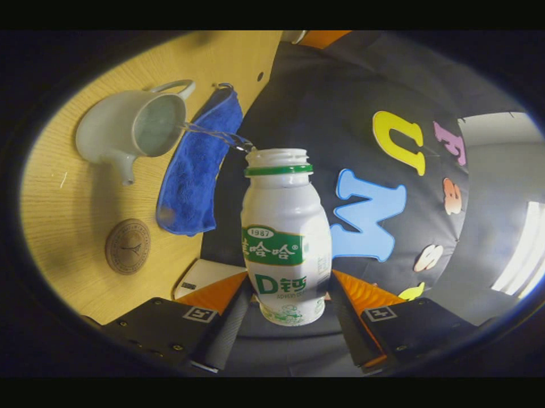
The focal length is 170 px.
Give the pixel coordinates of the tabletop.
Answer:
[63,226]

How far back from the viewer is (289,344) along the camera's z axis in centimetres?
46.8

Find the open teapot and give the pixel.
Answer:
[128, 130]

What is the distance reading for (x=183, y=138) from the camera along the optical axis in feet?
0.733

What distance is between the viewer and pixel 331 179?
533 mm

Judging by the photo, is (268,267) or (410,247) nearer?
(268,267)

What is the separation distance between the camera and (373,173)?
20.72 inches

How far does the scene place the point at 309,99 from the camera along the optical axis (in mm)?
513

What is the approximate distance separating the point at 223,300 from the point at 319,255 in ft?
0.231

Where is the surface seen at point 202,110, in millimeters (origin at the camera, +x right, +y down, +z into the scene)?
(-123, -190, 235)

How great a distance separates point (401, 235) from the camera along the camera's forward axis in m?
0.541

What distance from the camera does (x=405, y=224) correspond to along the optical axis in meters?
0.536

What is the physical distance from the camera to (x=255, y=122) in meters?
0.527

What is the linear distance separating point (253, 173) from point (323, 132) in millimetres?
532

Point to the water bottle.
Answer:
(285,244)

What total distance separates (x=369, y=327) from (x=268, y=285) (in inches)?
2.95

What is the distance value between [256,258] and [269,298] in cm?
4.3

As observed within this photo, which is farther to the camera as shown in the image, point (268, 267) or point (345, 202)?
point (345, 202)

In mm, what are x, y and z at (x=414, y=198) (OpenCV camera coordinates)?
(589, -44, 524)

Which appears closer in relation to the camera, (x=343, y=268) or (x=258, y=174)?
(x=258, y=174)
